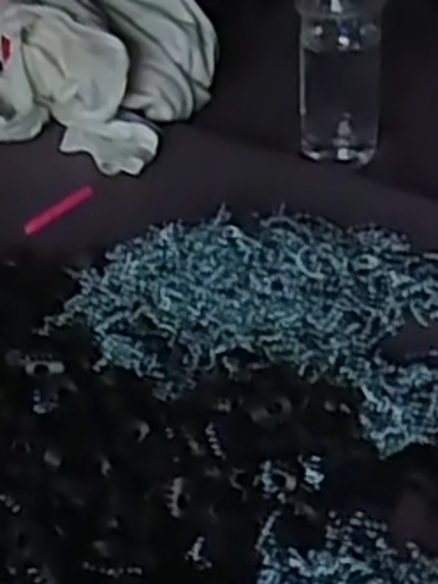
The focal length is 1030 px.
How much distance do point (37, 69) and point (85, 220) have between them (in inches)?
7.00

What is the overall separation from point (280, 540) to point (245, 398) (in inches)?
3.26

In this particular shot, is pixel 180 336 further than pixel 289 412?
Yes

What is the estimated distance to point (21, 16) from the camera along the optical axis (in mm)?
816

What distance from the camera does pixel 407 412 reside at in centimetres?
56.4

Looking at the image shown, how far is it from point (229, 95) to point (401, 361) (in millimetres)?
358

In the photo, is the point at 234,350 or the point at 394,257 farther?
the point at 394,257

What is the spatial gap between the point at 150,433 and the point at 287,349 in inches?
4.58

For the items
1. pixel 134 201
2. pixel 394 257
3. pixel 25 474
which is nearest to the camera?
pixel 25 474

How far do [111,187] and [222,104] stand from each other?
146 mm

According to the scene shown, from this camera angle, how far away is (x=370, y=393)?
1.870 feet

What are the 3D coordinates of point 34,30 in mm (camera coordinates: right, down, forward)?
(-144, -202, 823)

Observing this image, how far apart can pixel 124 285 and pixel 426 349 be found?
0.19 meters

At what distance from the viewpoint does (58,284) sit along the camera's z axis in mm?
676

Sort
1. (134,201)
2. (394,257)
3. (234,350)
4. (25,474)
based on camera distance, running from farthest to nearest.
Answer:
(134,201), (394,257), (234,350), (25,474)

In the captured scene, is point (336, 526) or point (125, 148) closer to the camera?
point (336, 526)

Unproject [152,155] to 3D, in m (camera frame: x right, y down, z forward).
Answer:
(-0.051, -0.103, 0.799)

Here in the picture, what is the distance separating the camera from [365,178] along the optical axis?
0.76 meters

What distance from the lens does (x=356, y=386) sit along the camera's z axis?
0.57 meters

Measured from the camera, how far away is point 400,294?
25.66 inches

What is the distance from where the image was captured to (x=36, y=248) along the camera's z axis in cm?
71.1

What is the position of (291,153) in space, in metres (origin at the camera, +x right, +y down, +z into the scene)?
(0.055, -0.106, 0.817)

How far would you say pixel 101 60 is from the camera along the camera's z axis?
2.575 feet
